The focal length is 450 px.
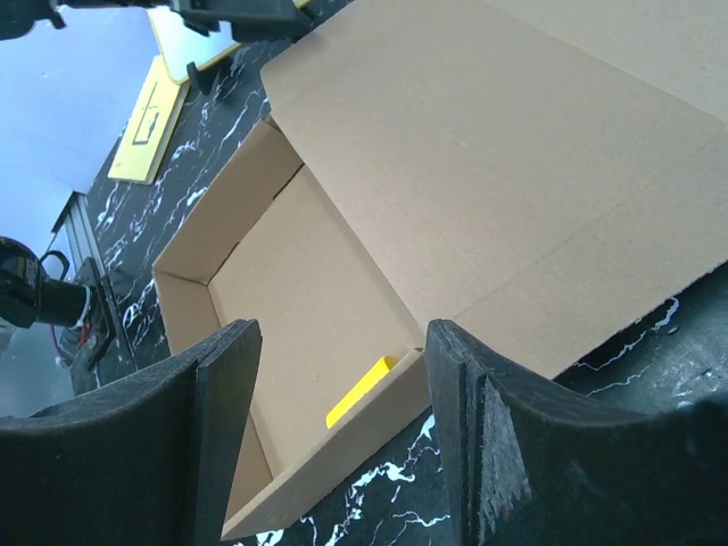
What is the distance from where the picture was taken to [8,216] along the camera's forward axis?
80.0cm

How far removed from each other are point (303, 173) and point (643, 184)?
0.932 feet

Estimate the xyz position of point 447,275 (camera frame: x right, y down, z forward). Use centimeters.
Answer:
(4.3, -0.1, 23.4)

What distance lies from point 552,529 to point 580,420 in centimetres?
1.7

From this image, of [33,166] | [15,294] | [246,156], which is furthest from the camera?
[33,166]

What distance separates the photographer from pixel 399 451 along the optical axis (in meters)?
0.281

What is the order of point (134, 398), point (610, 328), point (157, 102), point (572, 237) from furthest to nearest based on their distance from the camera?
1. point (157, 102)
2. point (572, 237)
3. point (610, 328)
4. point (134, 398)

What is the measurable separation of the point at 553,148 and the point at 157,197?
532 mm

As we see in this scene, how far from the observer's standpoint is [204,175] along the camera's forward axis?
54.2 cm

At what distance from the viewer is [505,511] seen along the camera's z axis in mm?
73

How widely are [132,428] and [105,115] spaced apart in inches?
34.72

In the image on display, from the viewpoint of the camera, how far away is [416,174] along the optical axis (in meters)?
0.275

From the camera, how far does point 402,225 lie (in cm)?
26.1

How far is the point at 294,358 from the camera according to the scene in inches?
14.16

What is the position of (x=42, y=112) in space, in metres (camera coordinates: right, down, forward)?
(-0.534, -0.274, 0.734)

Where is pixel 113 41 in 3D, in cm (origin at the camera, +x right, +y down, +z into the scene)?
(-41.3, -38.7, 72.7)

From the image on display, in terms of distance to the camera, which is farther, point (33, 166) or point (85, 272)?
point (33, 166)

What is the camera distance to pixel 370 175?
0.290 m

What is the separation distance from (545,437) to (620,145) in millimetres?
227

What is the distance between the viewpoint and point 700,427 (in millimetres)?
35

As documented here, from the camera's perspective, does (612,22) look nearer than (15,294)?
Yes

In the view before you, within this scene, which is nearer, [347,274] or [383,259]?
[383,259]

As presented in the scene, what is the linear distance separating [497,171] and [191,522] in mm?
227
